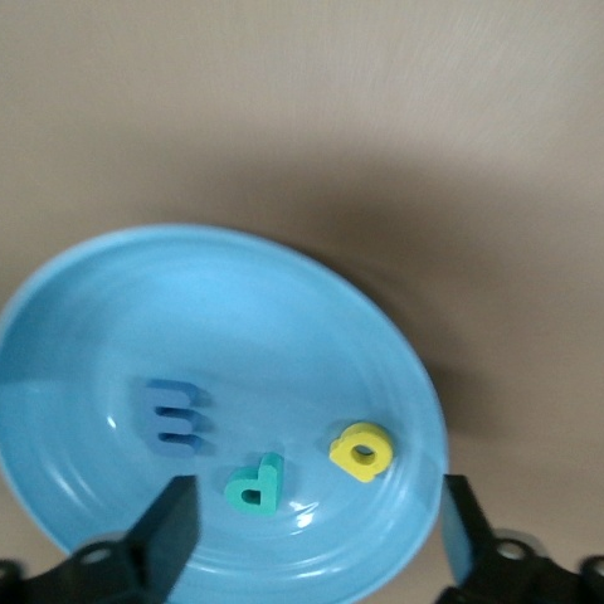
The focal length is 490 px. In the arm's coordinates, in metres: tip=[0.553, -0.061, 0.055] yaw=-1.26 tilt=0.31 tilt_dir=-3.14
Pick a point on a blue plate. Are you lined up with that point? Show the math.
Blue plate: at (290, 357)
Going straight down, the gripper lands at: (340, 397)
Offset right in the picture ≈ -0.021 m
Offset up in the picture ≈ 0.018 m
Picture right, in the arm's axes = (cos(yaw), sin(yaw)) = (cos(-1.26), sin(-1.26)) = (0.306, -0.952)
Picture up, in the arm's axes = (-sin(yaw), cos(yaw)) = (0.952, 0.306)
Move = offset right · picture right + offset up · picture up = -0.021 · (0.306, -0.952) + 0.018 · (0.952, 0.306) = (0.011, 0.025) m
Goal = tip + move = (0.553, -0.061) + (0.011, 0.025) = (0.564, -0.036) m
Length of the move = √(0.011² + 0.025²) = 0.027 m
Lined up (within 0.02 m)? 0.027 ≥ 0.02, so no
